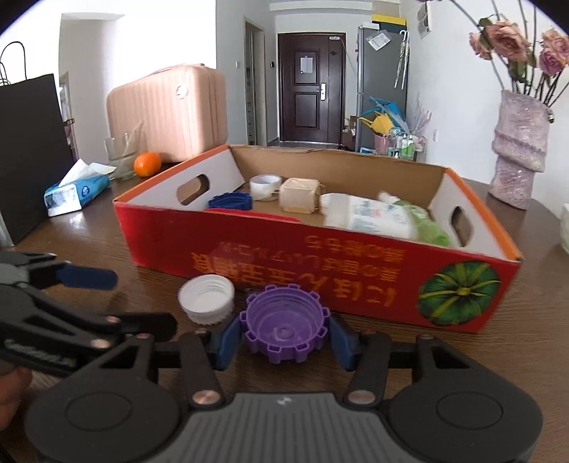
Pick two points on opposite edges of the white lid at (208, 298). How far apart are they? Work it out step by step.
Real size ≈ 4.0 cm
Edges: (184, 311), (233, 286)
Apparent size = √((233 - 184)² + (311 - 286)²) = 55 px
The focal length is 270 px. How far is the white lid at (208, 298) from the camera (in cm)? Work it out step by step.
Distance from the camera = focal length × real size / apparent size = 270 × 4.0 / 55 = 19.6 cm
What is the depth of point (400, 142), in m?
1.684
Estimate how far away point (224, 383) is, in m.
0.142
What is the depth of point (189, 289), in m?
0.191
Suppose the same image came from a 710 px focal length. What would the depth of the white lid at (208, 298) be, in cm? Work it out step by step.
Distance from the camera = focal length × real size / apparent size = 710 × 4.0 / 55 = 51.6 cm
